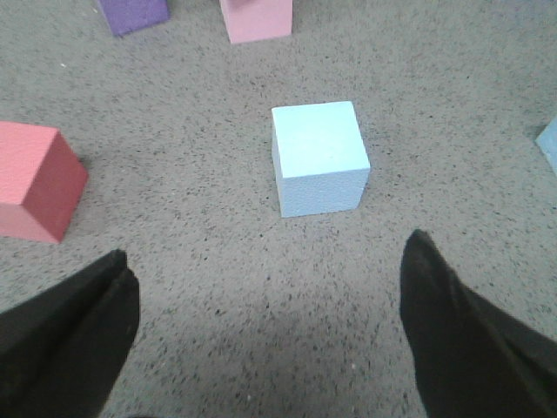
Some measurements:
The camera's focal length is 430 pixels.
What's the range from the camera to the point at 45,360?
about 2.7 inches

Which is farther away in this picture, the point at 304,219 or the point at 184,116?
the point at 184,116

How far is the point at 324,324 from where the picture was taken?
about 11.3 inches

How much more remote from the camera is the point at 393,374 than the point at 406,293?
about 6.5 inches

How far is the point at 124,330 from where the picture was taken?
about 3.7 inches

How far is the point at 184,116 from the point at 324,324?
about 8.4 inches

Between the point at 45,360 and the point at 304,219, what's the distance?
about 10.4 inches

